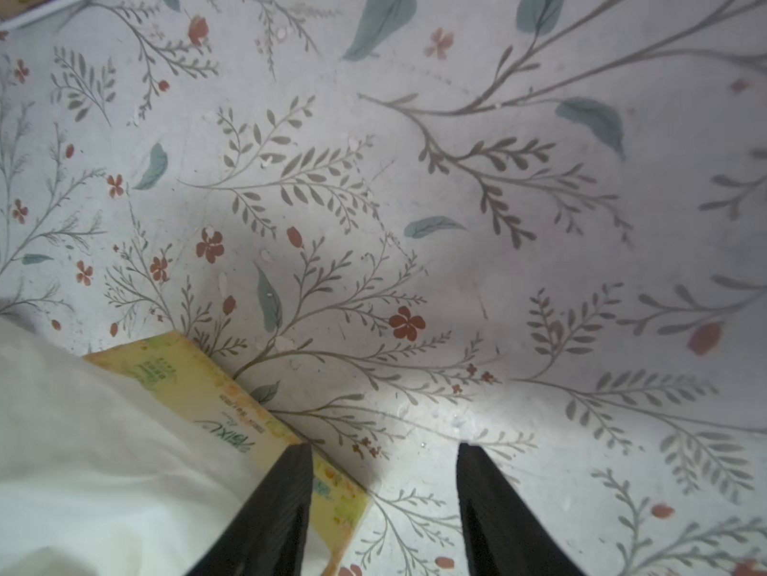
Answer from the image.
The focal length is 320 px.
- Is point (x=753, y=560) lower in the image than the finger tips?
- Yep.
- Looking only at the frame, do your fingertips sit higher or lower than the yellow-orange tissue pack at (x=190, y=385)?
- The fingertips are lower in the frame.
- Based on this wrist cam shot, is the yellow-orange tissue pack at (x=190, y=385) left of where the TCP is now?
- yep
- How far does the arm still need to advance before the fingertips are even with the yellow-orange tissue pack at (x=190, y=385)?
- 1.7in more.
